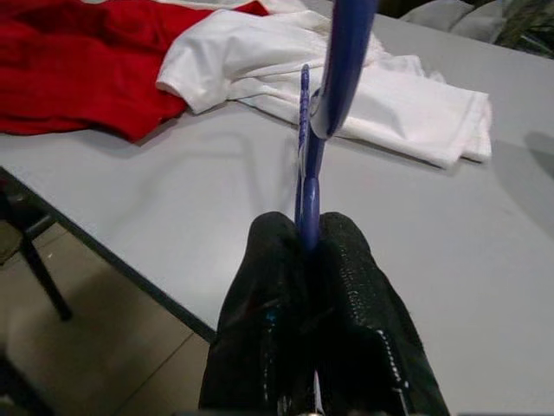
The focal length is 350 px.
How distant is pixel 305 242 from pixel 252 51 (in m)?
0.276

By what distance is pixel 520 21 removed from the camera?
3.633ft

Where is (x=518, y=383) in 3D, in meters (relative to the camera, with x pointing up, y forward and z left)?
(-0.077, 0.147, -0.105)

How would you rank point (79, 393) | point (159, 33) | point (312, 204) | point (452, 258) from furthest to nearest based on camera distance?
point (79, 393) → point (159, 33) → point (452, 258) → point (312, 204)

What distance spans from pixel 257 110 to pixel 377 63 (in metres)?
0.156

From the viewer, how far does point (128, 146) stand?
0.247m

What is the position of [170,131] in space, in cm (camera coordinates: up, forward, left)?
(5.4, 26.4, 7.8)

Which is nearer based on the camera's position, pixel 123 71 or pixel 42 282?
pixel 123 71

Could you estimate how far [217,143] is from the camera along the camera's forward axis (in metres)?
0.257

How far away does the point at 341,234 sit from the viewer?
0.261ft

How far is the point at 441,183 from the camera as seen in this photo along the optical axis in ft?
0.814

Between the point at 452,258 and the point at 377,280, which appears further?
the point at 452,258

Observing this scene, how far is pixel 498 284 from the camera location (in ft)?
0.609

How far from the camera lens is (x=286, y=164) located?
0.246 metres

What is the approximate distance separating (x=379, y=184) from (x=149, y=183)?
15.3 centimetres

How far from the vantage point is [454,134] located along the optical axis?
29.5 centimetres

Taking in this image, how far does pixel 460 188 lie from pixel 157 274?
0.689 feet

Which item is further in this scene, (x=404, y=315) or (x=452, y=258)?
(x=452, y=258)

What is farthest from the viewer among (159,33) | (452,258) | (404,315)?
(159,33)

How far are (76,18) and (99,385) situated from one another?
0.783 m

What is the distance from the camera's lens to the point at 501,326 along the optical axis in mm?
167

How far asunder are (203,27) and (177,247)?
21.1 centimetres

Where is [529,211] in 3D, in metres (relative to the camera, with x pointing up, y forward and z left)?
(-0.006, 0.236, -0.176)
